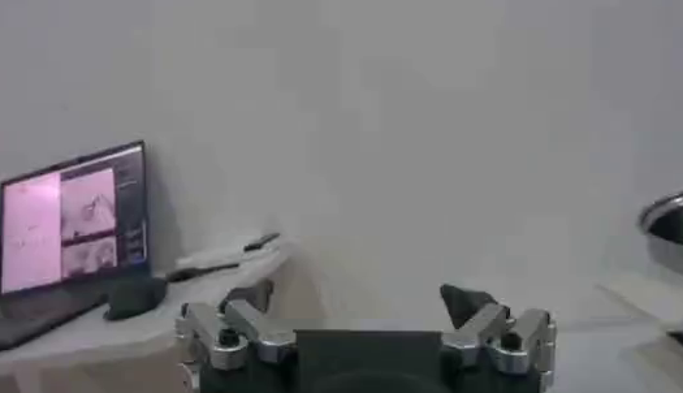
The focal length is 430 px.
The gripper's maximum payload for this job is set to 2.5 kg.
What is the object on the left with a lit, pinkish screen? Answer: It is an open laptop.
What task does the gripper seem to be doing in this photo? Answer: No clear task is visible, as the gripper is open and holds nothing while facing a plain wall.
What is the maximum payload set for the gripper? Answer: The maximum payload is set to 2.5 kg.
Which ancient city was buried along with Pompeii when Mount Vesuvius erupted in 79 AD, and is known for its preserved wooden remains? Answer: The city was Herculaneum.
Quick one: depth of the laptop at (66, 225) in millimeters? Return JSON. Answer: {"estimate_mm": 824}
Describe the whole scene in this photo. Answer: An open two-fingered gripper with black and silver parts faces a plain grey-white wall. On the left, a laptop with a lit screen sits on a pale surface with a few dark items near it. On the right edge, part of a round, shiny metal-rimmed object is in view.
